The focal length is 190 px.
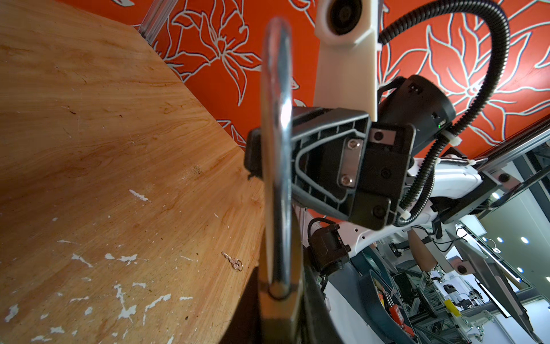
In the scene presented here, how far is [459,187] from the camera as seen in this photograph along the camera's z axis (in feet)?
1.054

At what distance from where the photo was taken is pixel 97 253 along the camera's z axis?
0.222 meters

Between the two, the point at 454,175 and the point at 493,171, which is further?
the point at 493,171

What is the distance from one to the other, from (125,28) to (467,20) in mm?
933

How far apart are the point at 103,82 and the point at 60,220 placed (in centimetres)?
27.6

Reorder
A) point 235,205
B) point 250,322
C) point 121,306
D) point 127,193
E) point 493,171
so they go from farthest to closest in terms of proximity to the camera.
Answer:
1. point 493,171
2. point 235,205
3. point 127,193
4. point 121,306
5. point 250,322

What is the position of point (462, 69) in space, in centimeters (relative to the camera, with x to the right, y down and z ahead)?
(52.4, -25.6, 55.2)

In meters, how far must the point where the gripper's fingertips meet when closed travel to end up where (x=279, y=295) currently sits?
0.040

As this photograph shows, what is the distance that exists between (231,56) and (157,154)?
1.391 ft

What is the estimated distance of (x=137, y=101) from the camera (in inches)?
16.15

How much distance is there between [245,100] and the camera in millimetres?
680

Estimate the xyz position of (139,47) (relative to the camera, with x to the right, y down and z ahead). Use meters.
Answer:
(-0.390, -0.306, 0.536)

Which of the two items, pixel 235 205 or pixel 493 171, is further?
pixel 493 171

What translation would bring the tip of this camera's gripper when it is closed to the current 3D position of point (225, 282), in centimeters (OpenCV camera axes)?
(-9.0, 13.1, 22.7)

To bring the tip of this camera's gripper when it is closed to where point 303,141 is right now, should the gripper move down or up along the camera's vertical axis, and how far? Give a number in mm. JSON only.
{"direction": "up", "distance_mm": 61}

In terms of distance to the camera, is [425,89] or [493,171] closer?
[425,89]

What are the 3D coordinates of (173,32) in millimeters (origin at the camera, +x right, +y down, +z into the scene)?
(-354, -413, 641)

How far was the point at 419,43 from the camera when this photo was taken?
547 millimetres

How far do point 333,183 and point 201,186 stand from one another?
0.354 metres

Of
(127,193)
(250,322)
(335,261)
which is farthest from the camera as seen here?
(335,261)

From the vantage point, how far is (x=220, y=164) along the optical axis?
1.658 feet

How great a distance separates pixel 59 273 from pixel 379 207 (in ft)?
0.989

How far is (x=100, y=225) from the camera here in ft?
0.785

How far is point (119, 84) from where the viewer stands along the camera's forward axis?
0.400 metres

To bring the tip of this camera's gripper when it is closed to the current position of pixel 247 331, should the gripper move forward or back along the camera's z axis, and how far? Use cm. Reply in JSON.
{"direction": "back", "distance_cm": 4.0}

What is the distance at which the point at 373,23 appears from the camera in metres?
0.115

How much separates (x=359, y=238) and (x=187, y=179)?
1.219ft
